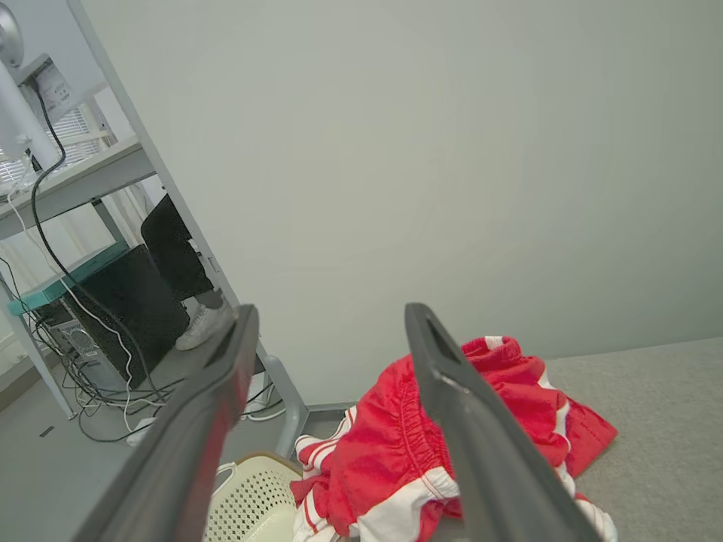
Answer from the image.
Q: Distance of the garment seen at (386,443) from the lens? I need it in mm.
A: About 282 mm
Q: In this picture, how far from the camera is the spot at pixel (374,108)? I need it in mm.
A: About 571 mm
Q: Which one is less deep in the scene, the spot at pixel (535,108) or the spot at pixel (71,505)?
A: The spot at pixel (535,108)
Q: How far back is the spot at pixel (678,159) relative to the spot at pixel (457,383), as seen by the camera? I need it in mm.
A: About 442 mm
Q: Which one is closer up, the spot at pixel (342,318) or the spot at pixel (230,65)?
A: The spot at pixel (230,65)
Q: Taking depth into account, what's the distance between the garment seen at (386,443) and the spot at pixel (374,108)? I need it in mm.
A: About 479 mm
